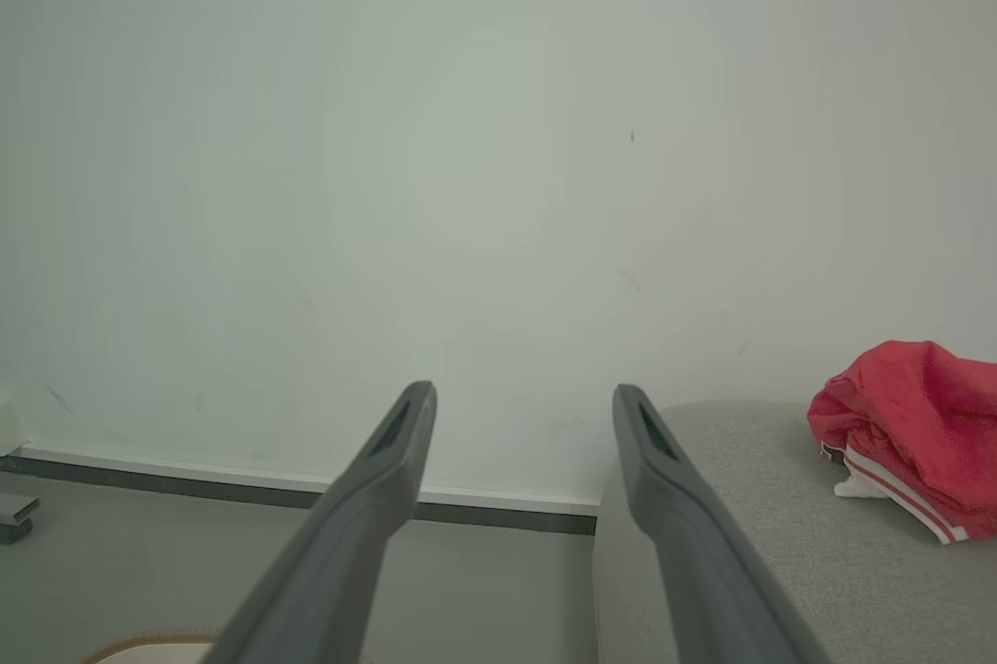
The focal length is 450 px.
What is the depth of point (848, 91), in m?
0.465
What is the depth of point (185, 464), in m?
0.749
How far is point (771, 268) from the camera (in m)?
0.551
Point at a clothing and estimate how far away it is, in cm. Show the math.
Pixel: (968, 434)
Endpoints: (962, 539), (970, 361)
Apparent span = √((970 - 962)² + (539 - 361)²) = 178 px
Actual span ≈ 11.4 cm
Distance = focal length × actual span / apparent span = 450 × 11.4 / 178 = 28.8 cm
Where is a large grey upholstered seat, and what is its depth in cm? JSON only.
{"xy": [903, 598], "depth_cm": 25.0}
